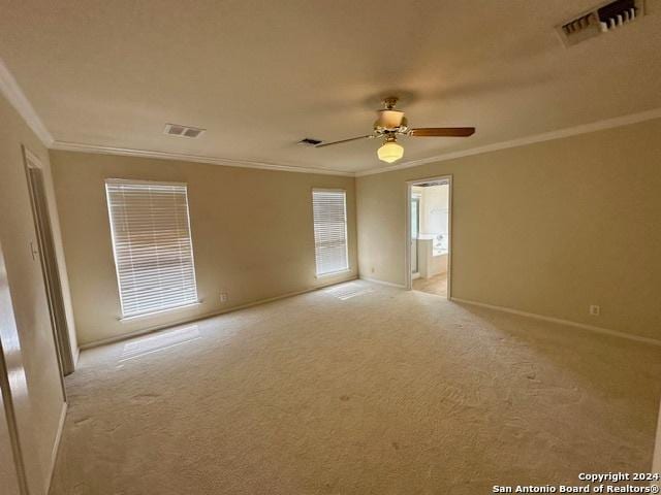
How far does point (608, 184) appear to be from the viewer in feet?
9.61

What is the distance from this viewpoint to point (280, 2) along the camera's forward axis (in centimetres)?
120

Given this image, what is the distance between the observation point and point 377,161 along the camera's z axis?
4.60 m

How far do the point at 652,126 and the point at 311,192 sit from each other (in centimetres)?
434

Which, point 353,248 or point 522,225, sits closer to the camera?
point 522,225

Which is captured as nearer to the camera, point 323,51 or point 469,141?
point 323,51

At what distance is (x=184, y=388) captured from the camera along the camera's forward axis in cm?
239

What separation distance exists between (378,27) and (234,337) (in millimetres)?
3313

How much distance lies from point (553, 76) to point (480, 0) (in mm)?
1133

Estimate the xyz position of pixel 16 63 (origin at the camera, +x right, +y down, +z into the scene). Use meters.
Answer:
(-1.78, -1.05, 1.53)

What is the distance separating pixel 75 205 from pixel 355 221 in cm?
452

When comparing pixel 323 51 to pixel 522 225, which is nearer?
pixel 323 51

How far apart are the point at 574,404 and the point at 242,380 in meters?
2.67

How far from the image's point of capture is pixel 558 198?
3.27 meters

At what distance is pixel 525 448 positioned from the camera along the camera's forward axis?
5.41ft

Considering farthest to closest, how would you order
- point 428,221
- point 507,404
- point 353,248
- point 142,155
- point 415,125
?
point 428,221 > point 353,248 > point 142,155 > point 415,125 > point 507,404

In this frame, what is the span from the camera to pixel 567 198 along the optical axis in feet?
10.5

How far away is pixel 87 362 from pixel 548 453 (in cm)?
411

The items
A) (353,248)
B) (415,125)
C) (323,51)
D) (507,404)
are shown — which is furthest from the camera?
(353,248)

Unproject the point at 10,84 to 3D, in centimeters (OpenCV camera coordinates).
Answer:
(-204, -104, 172)

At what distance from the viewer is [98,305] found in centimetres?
327

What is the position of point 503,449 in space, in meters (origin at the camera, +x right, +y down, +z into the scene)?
(1.06, 1.24, 1.65)

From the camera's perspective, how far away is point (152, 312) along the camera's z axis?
3627mm
